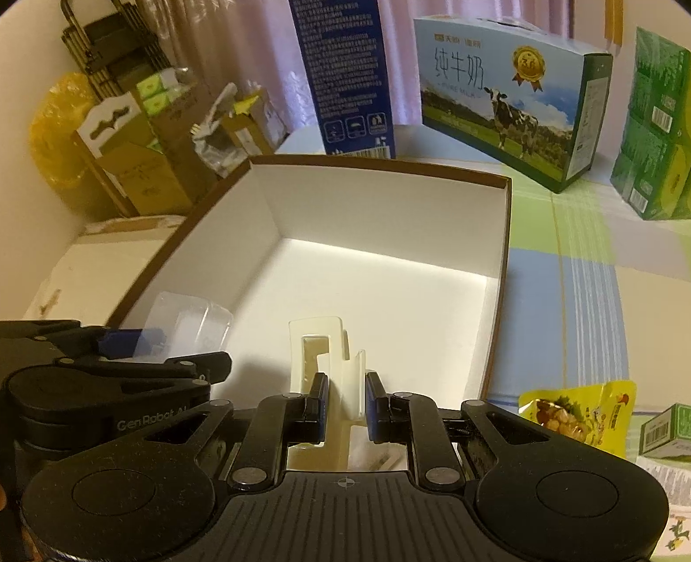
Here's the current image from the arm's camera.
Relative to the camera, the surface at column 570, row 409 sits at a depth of 198 mm.
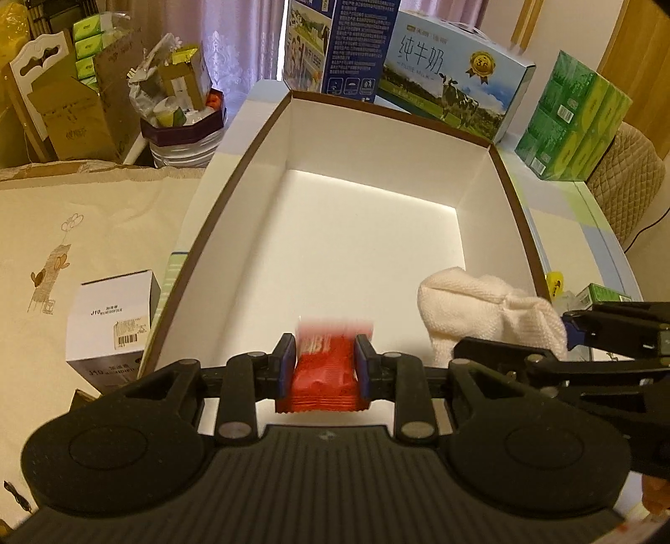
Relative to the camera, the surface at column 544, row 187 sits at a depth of 499 mm.
